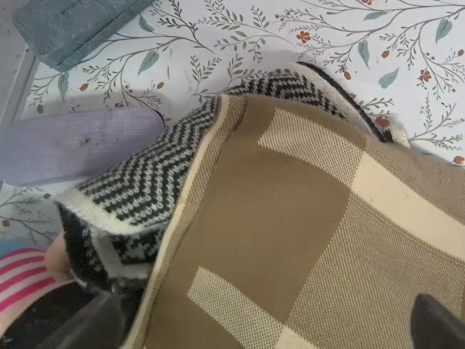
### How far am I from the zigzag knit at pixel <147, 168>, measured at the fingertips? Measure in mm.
163

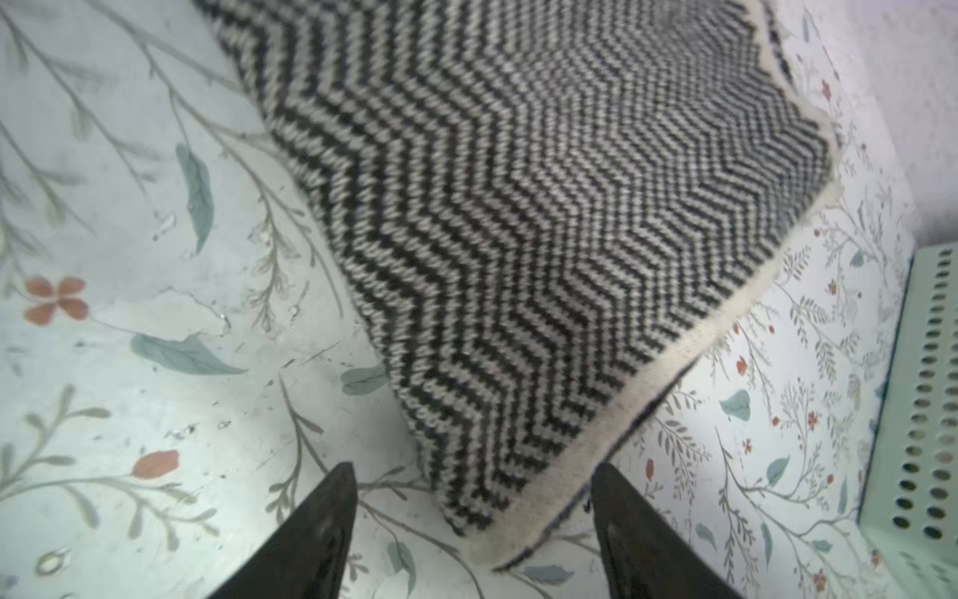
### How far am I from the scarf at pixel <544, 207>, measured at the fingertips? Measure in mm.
113

